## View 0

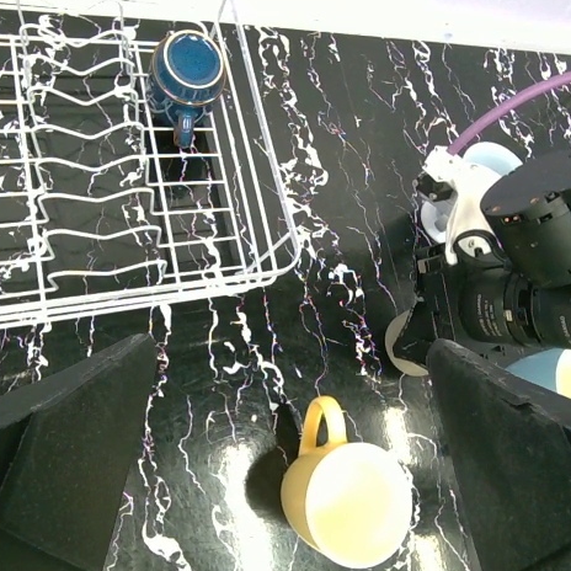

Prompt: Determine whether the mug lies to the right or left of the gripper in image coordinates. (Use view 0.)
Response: left

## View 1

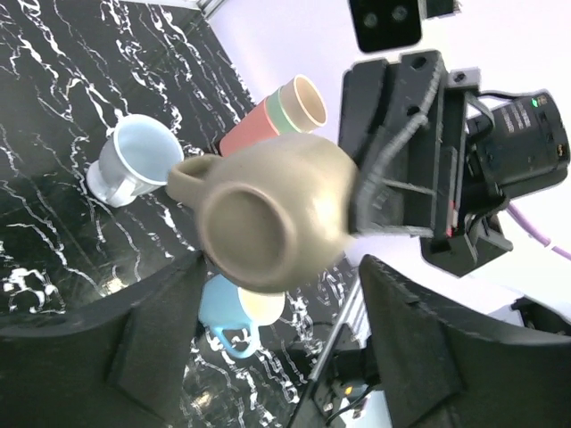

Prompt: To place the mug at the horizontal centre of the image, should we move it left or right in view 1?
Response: right

